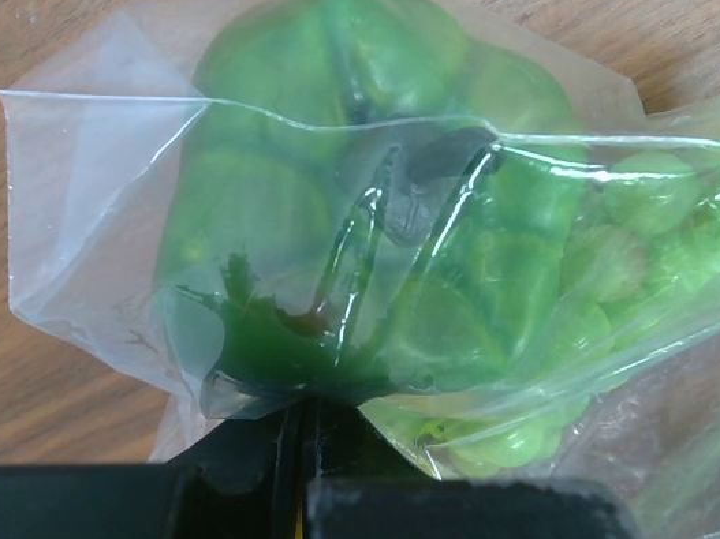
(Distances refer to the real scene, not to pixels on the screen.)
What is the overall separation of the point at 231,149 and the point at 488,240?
75 mm

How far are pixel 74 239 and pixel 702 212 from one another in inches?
7.50

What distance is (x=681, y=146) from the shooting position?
0.506ft

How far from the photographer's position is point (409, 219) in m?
0.15

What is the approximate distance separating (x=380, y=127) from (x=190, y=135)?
5.2 centimetres

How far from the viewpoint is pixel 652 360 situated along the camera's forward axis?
184 millimetres

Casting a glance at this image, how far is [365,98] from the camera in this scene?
0.14 meters

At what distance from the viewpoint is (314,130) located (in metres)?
0.14

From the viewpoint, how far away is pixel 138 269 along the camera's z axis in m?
0.16

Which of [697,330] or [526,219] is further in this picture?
[697,330]

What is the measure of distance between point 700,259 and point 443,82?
9.8 cm

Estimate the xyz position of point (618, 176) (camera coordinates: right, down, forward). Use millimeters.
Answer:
(75, -27, 156)

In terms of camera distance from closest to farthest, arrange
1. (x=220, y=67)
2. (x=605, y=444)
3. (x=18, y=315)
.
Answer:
1. (x=220, y=67)
2. (x=18, y=315)
3. (x=605, y=444)

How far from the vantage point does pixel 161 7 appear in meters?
0.14

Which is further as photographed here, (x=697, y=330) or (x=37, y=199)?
(x=697, y=330)

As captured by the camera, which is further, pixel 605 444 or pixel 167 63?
pixel 605 444

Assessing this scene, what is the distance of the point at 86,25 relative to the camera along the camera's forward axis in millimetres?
137

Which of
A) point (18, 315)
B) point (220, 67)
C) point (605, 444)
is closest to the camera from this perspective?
point (220, 67)

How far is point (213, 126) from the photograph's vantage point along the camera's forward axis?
0.14m

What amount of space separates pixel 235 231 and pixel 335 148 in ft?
0.12

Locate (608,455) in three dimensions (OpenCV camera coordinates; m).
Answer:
(0.094, 0.070, 0.203)

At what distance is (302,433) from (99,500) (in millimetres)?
59

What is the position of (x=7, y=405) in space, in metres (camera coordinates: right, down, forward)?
(-0.127, 0.049, 0.185)
